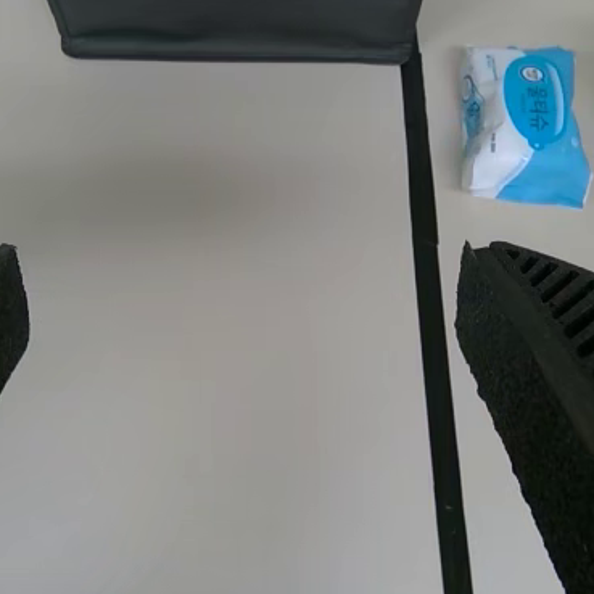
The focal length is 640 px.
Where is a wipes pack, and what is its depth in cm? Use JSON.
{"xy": [523, 156], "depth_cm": 44.8}
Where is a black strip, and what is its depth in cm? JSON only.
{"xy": [417, 132], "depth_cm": 51.5}
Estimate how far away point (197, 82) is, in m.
0.53
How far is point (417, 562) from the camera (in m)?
0.38
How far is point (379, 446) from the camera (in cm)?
41.2
